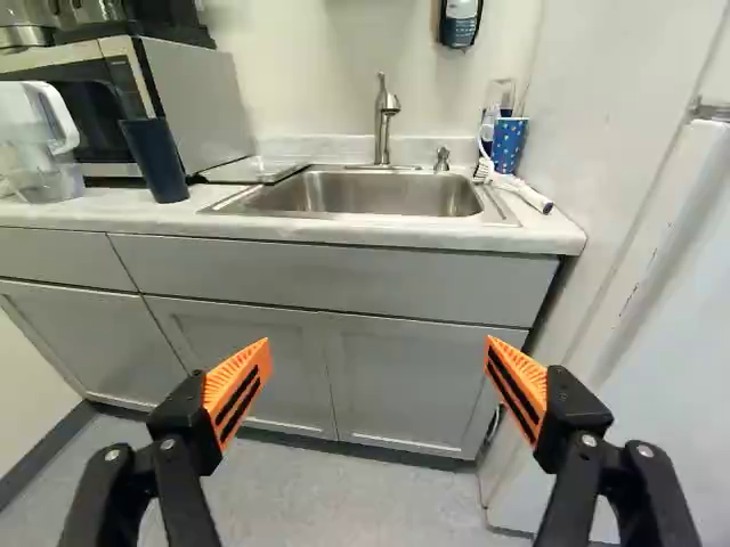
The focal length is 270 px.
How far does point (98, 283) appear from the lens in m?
0.667

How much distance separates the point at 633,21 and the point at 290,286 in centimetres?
69.1

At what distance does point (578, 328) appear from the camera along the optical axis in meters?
0.444

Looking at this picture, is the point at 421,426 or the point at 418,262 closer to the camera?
the point at 418,262

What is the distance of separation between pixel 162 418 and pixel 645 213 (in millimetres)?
487

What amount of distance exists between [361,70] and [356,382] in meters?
0.958

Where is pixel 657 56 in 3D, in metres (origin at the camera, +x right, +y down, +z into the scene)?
(0.344, -0.279, 0.310)

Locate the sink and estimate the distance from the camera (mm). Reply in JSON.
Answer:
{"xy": [355, 196], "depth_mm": 922}

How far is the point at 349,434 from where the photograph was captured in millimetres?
889

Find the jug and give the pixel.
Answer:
(40, 144)

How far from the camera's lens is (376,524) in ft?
2.583

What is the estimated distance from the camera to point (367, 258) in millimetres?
514

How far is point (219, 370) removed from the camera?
0.143 metres

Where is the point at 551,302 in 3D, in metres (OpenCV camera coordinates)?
(0.351, 0.034, 0.540)

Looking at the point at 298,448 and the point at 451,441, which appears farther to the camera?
the point at 298,448

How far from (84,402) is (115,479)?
1.506 metres

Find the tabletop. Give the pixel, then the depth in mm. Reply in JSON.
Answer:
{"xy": [103, 211], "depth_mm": 587}

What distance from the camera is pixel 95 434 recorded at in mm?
1025

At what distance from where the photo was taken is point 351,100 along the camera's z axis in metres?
0.915

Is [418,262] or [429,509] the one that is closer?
[418,262]
